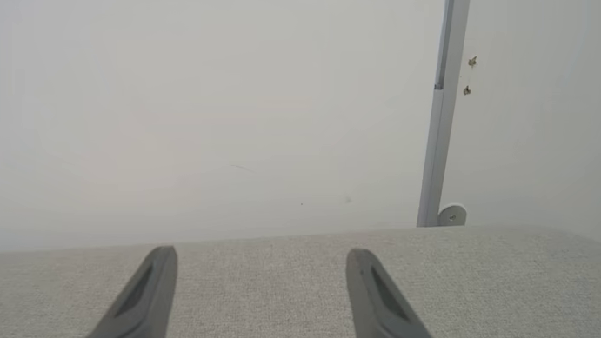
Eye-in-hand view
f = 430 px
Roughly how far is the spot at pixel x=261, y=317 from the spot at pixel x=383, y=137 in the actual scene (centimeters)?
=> Approx. 31.3 centimeters.
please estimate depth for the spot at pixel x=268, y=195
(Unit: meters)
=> Approx. 0.576 meters.
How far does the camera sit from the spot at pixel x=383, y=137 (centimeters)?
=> Approx. 56.2 centimeters.
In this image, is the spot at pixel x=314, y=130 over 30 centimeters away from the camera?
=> Yes.
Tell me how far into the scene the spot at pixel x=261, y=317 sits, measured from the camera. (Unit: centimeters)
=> Approx. 32.3 centimeters.
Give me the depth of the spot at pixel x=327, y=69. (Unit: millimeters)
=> Approx. 515 millimeters.
